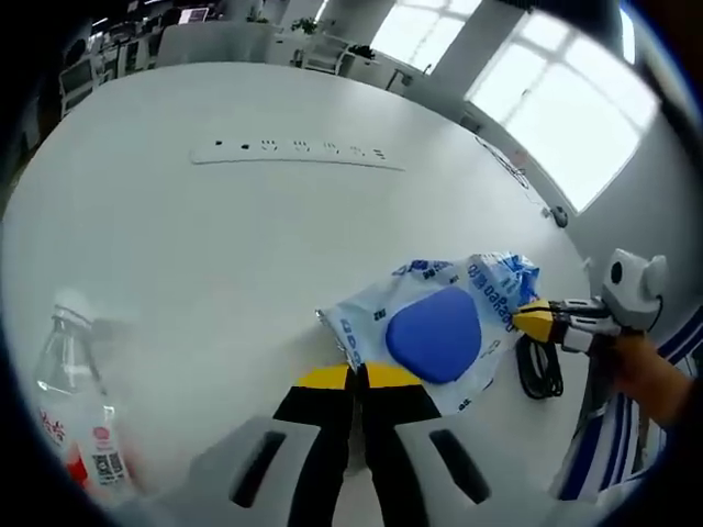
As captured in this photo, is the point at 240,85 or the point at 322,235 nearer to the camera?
the point at 322,235

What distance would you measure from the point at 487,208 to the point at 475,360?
36.1 cm

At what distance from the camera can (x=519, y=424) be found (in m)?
0.157

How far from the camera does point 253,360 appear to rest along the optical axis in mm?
117

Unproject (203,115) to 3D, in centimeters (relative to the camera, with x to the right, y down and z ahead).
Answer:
(-21.7, -20.5, 22.3)

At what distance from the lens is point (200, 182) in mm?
166

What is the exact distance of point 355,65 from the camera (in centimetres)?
215.6

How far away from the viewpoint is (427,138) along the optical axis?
513 millimetres

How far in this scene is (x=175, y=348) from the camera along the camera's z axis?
0.317 ft

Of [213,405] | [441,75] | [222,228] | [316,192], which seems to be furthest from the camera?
[441,75]

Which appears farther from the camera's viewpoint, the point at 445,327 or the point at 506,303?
the point at 506,303

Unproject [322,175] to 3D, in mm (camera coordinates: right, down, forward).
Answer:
(-39, -94, 239)

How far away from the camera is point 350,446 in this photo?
10.7 cm

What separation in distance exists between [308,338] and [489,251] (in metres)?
0.293

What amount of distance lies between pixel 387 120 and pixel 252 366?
542mm

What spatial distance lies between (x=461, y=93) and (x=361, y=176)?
2.724 metres

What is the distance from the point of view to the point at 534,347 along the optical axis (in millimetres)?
225

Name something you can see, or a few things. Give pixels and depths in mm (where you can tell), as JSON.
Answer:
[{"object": "white table", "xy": [253, 242], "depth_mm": 160}, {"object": "black coiled cable", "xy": [538, 368]}, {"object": "white wet-wipe pack", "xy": [434, 329], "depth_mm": 156}, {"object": "clear plastic bottle", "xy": [77, 417]}, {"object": "flush socket strip", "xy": [297, 154], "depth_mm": 244}]
